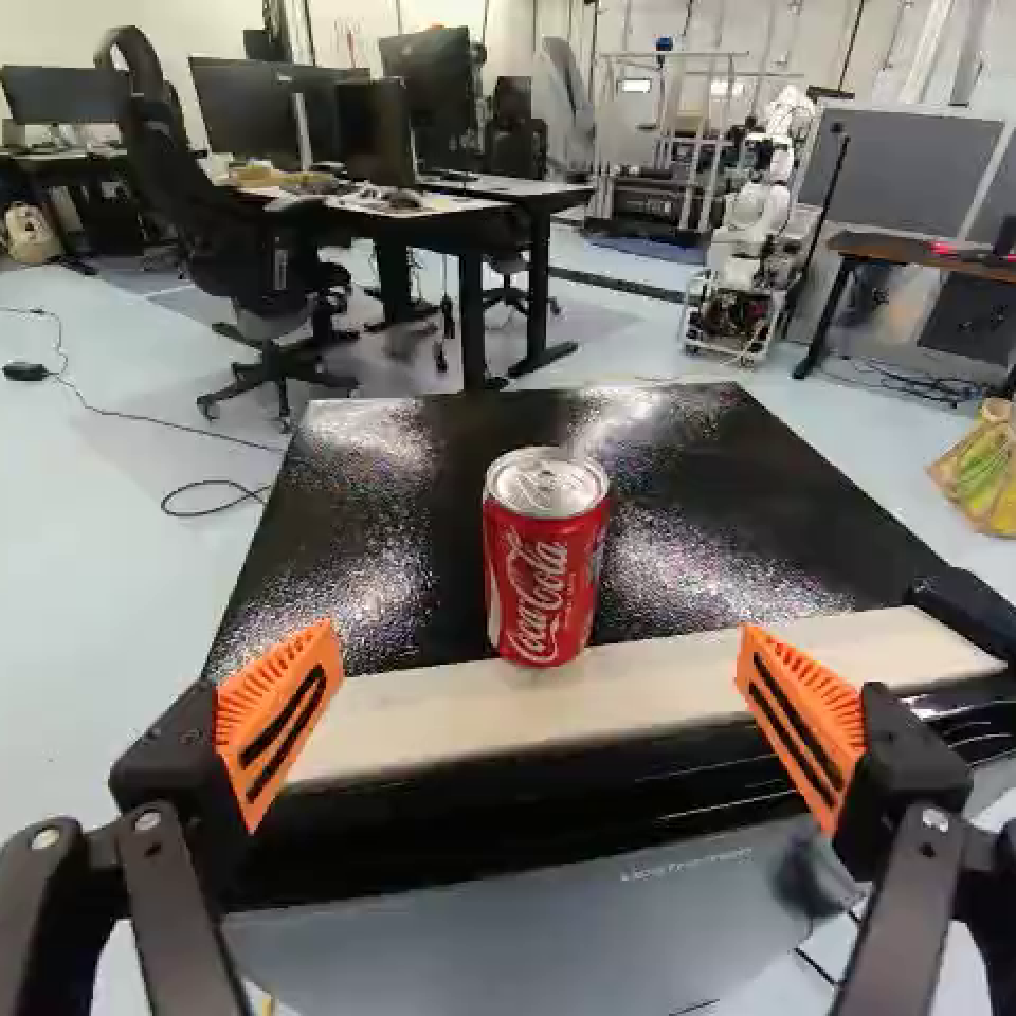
I'd like the real length of the red drink can, please.
=> roughly 110 millimeters
How wide does the hand have to open to take the red drink can?
=> roughly 54 millimeters
Looking at this photo, is the red drink can or the yellow bag farther from where the picture was taken?
=> the yellow bag
In three-dimensional space, how far apart are the red drink can and the yellow bag?
=> roughly 2138 millimeters
